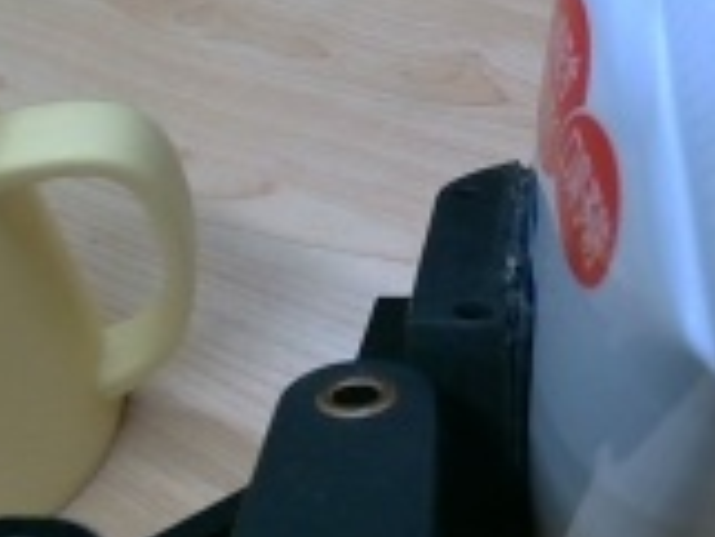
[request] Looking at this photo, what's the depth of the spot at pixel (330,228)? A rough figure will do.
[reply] 280 mm
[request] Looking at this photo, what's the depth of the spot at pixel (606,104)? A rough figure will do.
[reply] 76 mm
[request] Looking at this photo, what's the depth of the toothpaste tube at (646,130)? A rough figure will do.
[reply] 71 mm
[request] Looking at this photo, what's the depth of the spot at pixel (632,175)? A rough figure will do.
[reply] 71 mm
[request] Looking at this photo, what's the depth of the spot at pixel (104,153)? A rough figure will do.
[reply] 184 mm
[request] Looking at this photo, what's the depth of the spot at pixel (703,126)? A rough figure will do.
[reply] 69 mm
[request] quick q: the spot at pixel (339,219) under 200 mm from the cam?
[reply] nope
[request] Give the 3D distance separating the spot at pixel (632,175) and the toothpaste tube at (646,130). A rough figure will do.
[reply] 4 mm
